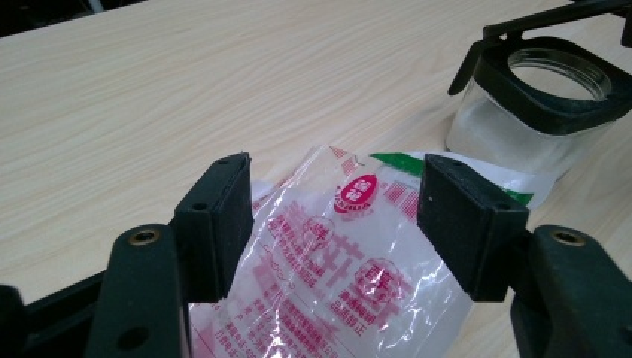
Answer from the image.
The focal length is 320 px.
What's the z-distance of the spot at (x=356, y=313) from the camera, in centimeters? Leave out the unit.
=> 13.8
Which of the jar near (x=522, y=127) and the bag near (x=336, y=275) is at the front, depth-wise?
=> bag
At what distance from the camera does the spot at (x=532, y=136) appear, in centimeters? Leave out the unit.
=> 19.0
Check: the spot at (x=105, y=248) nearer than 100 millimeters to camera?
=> no
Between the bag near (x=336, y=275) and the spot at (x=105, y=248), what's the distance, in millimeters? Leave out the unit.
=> 155
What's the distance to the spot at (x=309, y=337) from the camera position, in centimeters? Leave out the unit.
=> 14.0
